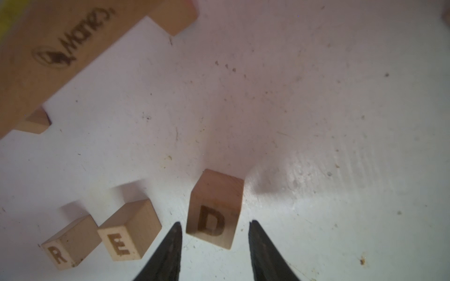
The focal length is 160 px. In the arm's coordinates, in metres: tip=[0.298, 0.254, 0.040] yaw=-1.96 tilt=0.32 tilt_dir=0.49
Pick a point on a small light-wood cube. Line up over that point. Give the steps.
Small light-wood cube: at (129, 231)
Spot straight below the gripper: (219, 230)
Error right in the image ≈ -0.069 m
Error up in the image ≈ -0.017 m
Image right, in the arm's axes = (cos(yaw), sin(yaw)) = (cos(-1.96), sin(-1.96)) = (-0.379, -0.925)
Image up, in the arm's axes = (-sin(yaw), cos(yaw)) = (0.925, -0.379)
Move = error right · image right + error up · image up = -0.069 · (-0.379, -0.925) + (-0.017) · (0.925, -0.379) = (0.010, 0.070) m
Goal = tip + move = (0.298, 0.254) + (0.010, 0.070) = (0.308, 0.324) m
Length of the move = √(0.010² + 0.070²) = 0.071 m
Lined up before moving (within 0.02 m)? 0.071 ≥ 0.02, so no
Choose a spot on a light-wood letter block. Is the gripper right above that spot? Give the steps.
Light-wood letter block: at (69, 246)
Spot straight below the gripper: (219, 230)
Error right in the image ≈ -0.145 m
Error up in the image ≈ -0.055 m
Image right, in the arm's axes = (cos(yaw), sin(yaw)) = (cos(-1.96), sin(-1.96)) = (-0.379, -0.925)
Image up, in the arm's axes = (-sin(yaw), cos(yaw)) = (0.925, -0.379)
Move = error right · image right + error up · image up = -0.145 · (-0.379, -0.925) + (-0.055) · (0.925, -0.379) = (0.004, 0.155) m
Goal = tip + move = (0.298, 0.254) + (0.004, 0.155) = (0.302, 0.409) m
Length of the move = √(0.004² + 0.155²) = 0.155 m
Lined up (within 0.02 m)? 0.155 ≥ 0.02, so no
